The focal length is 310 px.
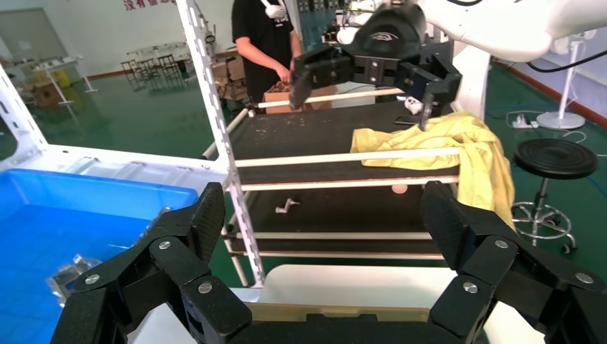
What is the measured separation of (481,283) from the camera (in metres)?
0.084

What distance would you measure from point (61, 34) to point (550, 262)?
6.740 meters

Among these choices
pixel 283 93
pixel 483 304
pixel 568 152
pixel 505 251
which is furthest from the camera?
pixel 283 93

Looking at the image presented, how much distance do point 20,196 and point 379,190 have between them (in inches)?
54.96

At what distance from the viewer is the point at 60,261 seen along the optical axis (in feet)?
1.522

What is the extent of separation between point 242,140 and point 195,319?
152.0cm

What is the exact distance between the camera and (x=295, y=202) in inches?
64.08

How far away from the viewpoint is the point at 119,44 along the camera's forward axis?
16.760 ft

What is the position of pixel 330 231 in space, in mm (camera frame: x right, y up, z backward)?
(117, -250, -1411)

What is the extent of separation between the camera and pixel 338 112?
166.5 centimetres

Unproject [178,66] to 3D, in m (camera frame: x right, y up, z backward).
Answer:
(-2.162, 1.880, -5.328)

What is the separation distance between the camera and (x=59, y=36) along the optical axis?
5.016 m

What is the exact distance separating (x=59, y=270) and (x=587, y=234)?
2439mm

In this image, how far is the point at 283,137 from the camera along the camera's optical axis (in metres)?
1.519

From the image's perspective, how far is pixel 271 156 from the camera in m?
1.363

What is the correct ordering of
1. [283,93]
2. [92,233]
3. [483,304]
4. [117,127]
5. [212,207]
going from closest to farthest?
[483,304]
[212,207]
[92,233]
[283,93]
[117,127]

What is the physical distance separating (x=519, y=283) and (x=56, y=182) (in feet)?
2.214

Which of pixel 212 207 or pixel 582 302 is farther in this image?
pixel 212 207

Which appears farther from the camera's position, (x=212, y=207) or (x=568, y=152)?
(x=568, y=152)

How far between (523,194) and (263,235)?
1.858m

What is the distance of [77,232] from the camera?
1.688 ft

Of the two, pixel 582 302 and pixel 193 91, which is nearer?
pixel 582 302

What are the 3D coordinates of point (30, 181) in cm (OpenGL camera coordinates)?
(-48.8, -1.1, -54.9)
